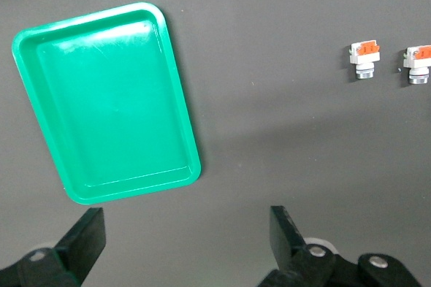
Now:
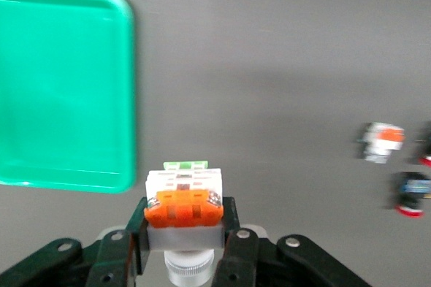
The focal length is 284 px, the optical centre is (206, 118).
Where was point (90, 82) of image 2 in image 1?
[142, 88]
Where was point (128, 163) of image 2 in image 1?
[194, 151]
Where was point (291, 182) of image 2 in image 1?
[347, 128]
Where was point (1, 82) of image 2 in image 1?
[67, 111]
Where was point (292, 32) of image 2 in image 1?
out of view
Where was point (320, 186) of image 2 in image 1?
[375, 125]
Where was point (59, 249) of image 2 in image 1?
on the gripper
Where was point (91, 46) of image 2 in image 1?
[136, 55]
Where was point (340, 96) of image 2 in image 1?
[367, 33]
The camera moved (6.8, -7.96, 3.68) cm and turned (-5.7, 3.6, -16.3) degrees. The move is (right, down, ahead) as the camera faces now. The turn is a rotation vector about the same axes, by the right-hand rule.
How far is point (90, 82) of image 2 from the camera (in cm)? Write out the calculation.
Same point in image 1: (142, 88)
Lens distortion: small
Corrected for the turn = (142, 88) rotated by (5.7, -3.6, 16.3) degrees = (137, 39)
Parallax in x = 137 - 90 = 47 px
Pixels from centre = 137 - 206 = -69 px
Depth = (focal length * move right - pixels from centre * move ahead) / parallax = (284 * 6.8 - (-69) * 3.68) / 47 = (1931.2 - (-253.92)) / 47 = 2185.12 / 47 = 46.5 cm
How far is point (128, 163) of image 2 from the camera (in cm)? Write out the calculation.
Same point in image 1: (194, 151)
Lens distortion: small
Corrected for the turn = (194, 151) rotated by (5.7, -3.6, 16.3) degrees = (172, 116)
Parallax in y = 116 - 163 = -47 px
Pixels from centre = 116 - 118 = -2 px
Depth = (focal length * move down - pixels from centre * move ahead) / parallax = (284 * (-7.96) - (-2) * 3.68) / (-47) = (-2260.64 - (-7.36)) / (-47) = -2253.28 / (-47) = 47.9 cm
